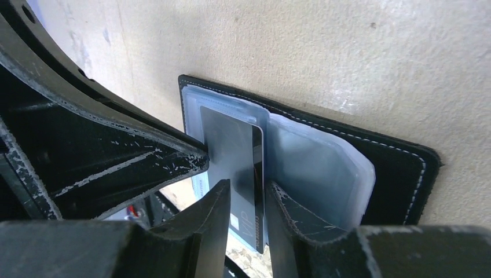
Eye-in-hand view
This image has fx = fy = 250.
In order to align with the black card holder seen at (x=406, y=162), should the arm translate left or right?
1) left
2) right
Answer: 2
